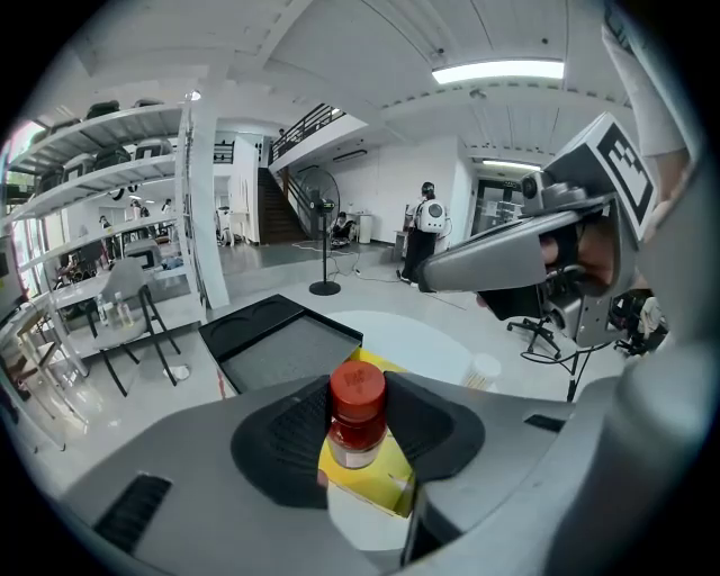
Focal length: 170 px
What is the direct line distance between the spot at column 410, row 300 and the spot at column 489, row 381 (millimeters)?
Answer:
1964 millimeters
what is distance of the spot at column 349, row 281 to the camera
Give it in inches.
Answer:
102.0 inches
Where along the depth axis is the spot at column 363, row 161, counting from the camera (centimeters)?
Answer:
394.1 centimeters
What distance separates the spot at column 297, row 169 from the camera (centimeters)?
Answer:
504.5 centimeters
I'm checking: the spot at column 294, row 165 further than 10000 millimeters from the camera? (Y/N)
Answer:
N
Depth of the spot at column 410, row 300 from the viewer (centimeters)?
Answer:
213.6 centimeters
